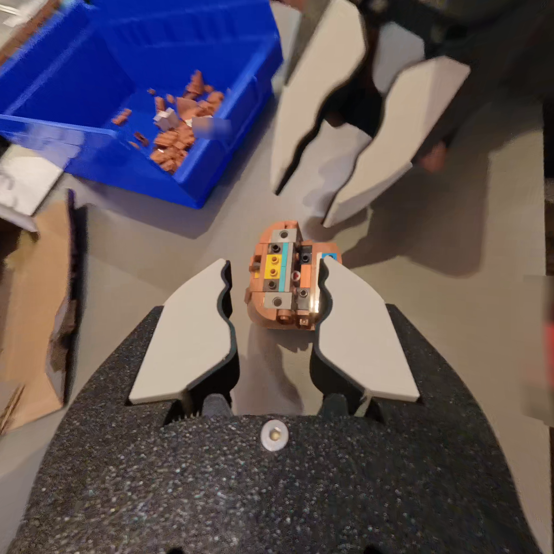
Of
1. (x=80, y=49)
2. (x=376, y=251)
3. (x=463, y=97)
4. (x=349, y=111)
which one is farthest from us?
(x=80, y=49)

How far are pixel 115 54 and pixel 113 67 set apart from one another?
17 millimetres

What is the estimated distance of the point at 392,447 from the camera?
4.8 centimetres

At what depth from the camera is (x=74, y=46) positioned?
312 millimetres

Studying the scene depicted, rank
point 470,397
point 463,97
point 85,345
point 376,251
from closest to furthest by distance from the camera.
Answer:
point 470,397 → point 463,97 → point 376,251 → point 85,345

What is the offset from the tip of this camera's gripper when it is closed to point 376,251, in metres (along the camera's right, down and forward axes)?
(0.080, -0.010, 0.040)

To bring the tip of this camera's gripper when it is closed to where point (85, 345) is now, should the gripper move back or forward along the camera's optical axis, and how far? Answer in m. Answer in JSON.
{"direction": "forward", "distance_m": 0.079}

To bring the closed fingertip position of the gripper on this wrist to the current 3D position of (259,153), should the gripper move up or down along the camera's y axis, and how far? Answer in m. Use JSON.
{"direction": "up", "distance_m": 0.129}

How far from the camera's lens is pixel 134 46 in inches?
12.76

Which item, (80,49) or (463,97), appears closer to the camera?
(463,97)

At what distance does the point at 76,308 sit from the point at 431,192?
0.355 m

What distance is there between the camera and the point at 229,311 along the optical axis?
4.27 inches

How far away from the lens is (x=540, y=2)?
9.1 cm

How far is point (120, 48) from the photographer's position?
1.101 feet

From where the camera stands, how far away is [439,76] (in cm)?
10.6

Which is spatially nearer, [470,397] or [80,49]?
[470,397]

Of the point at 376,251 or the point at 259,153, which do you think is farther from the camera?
the point at 259,153

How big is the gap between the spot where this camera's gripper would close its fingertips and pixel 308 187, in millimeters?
115

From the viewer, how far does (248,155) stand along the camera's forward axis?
0.863ft

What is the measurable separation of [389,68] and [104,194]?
0.338 m

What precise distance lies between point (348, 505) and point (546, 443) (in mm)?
162

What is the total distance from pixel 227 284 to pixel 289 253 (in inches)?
1.93

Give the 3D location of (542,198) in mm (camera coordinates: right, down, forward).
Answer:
(190, -56, 167)

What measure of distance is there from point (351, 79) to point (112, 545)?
0.177 metres

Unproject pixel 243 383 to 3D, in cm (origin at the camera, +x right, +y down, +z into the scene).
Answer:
(-2.5, 7.9, 17.4)

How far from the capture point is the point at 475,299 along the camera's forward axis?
0.155 metres

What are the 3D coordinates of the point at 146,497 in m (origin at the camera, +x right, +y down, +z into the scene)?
(-0.023, 0.039, 0.041)
